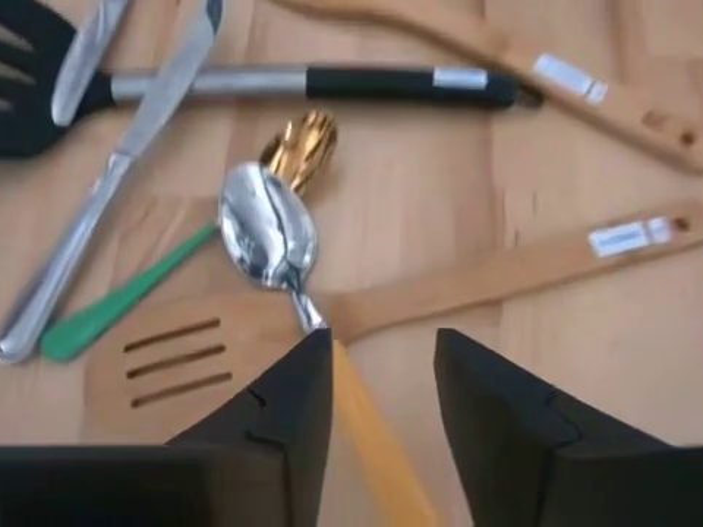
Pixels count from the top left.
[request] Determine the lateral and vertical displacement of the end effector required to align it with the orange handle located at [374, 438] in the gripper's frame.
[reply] The sideways and vertical offset from the gripper's axis to the orange handle located at [374, 438] is 0.1 inches right and 3.3 inches down.
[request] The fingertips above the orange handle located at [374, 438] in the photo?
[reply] Yes.
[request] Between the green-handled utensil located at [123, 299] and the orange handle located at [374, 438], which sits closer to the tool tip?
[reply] I'd say the orange handle.
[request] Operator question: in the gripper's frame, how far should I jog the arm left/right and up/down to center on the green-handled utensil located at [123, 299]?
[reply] The gripper should go 4.6 inches left and 1.5 inches down.
